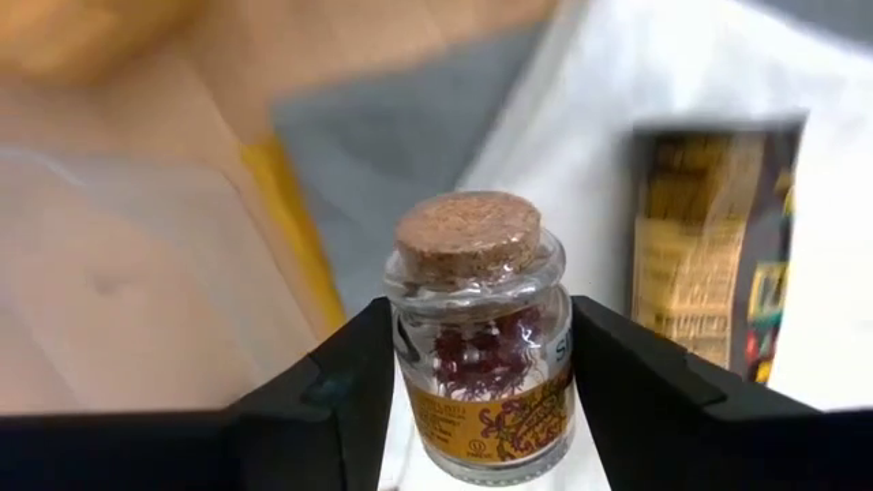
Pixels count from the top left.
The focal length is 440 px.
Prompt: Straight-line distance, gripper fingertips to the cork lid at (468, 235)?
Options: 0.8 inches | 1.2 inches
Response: 1.2 inches

